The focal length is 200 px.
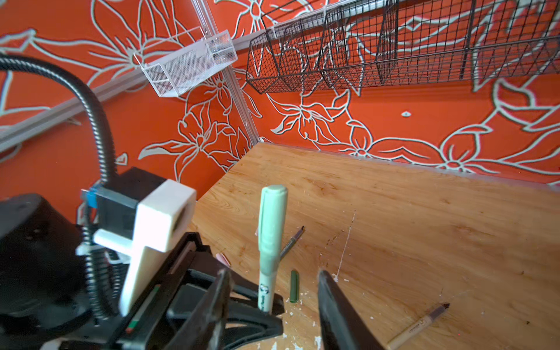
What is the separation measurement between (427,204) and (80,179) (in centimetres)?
89.3

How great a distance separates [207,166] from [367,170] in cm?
61.0

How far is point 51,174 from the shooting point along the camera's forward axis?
49.5cm

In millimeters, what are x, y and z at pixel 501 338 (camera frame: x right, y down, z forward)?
(326, 227, 280)

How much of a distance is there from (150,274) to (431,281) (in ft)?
1.459

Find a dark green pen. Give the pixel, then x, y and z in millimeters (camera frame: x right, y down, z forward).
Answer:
(292,242), at (46, 172, 491)

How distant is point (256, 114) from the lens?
0.881m

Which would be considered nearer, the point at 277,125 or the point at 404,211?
the point at 404,211

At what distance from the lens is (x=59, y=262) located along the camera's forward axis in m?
0.141

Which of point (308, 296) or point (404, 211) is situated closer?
point (308, 296)

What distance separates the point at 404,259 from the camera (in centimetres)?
39.1

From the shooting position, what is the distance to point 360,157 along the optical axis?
664 millimetres

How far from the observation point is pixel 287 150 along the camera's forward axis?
0.811 metres

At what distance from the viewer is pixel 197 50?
559 millimetres

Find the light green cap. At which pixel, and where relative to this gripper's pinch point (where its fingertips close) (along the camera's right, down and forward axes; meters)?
(273,212), offset (0.001, -0.029, 0.012)

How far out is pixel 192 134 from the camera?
755mm

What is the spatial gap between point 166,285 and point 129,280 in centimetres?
2.8

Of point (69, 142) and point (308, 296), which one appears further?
point (69, 142)

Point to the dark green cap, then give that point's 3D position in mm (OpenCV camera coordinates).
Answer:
[294,286], at (43, 230, 412)

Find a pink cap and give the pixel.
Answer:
(222, 259)

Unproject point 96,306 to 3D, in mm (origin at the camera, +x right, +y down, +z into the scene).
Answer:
(-112, 82, 124)

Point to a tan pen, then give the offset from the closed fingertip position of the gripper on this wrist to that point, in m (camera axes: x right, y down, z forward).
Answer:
(421, 324), offset (0.235, 0.180, 0.216)
